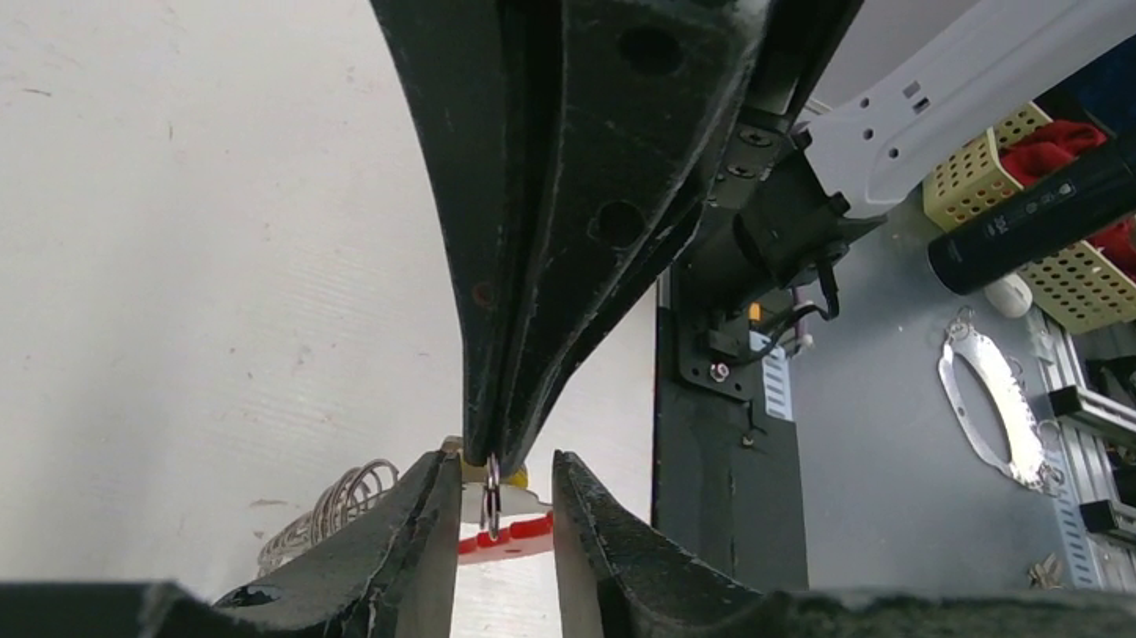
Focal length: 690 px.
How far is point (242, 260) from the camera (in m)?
0.391
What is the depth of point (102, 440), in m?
0.324
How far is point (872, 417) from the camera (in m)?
0.583
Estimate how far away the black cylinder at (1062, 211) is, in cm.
64.1
